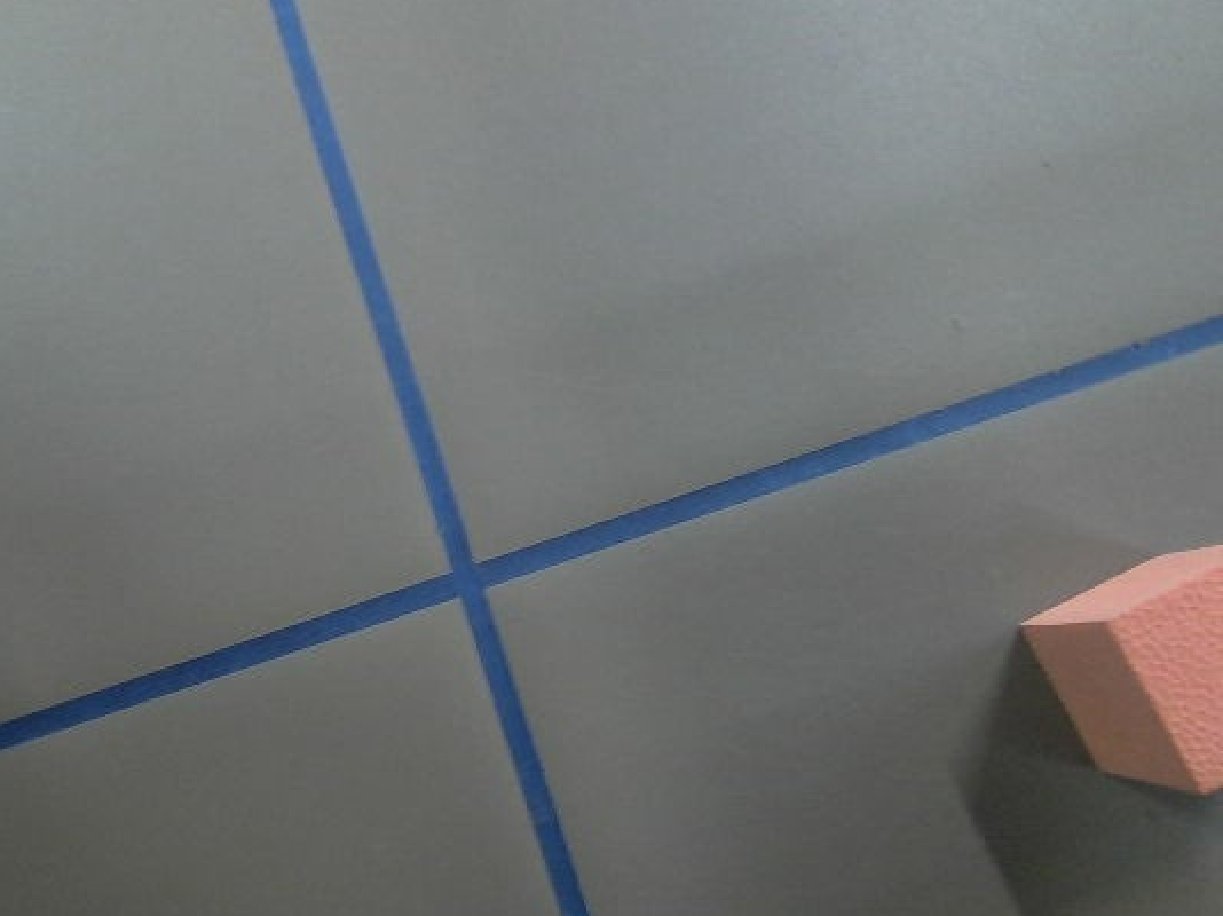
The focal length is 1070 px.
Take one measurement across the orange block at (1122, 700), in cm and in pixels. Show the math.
Physical span: about 7.0 cm
Endpoints: (1122, 573), (1122, 775)
Span in the image = 775 - 573 = 202 px
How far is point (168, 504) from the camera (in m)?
0.41
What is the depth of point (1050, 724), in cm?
38.7
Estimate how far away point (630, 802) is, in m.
0.39
